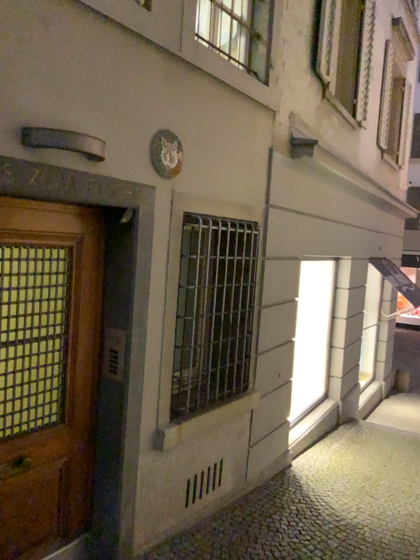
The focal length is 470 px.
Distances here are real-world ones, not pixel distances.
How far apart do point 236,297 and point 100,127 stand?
1.67 m

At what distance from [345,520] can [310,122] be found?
3.48 meters

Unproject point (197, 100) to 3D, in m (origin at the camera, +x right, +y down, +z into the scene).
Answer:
(-0.08, -1.11, 2.99)

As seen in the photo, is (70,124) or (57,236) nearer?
(70,124)

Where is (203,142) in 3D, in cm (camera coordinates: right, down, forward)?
(-4, -87, 309)

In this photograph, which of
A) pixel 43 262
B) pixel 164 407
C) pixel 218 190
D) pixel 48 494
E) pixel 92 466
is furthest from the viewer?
pixel 218 190

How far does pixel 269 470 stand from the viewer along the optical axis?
14.3 feet

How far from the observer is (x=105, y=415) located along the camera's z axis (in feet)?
9.07

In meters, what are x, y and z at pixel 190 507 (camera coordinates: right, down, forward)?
(-0.14, 1.70, 3.39)

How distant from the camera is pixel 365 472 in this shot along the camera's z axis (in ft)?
15.3

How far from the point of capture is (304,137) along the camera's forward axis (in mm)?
4262

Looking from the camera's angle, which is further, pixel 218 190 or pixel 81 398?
pixel 218 190

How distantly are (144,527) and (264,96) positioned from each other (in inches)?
125

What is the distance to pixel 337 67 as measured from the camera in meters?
4.82

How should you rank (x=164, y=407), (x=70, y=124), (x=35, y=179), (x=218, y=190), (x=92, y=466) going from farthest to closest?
(x=218, y=190), (x=164, y=407), (x=92, y=466), (x=70, y=124), (x=35, y=179)

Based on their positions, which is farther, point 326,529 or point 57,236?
point 326,529

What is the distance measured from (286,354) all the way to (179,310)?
1.87 metres

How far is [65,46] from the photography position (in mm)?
2166

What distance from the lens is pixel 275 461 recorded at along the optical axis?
14.7 feet

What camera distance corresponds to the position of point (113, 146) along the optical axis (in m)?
2.46

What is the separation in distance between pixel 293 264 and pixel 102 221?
2.23m

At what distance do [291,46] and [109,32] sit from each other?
2.23 m

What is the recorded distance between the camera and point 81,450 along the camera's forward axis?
279 cm
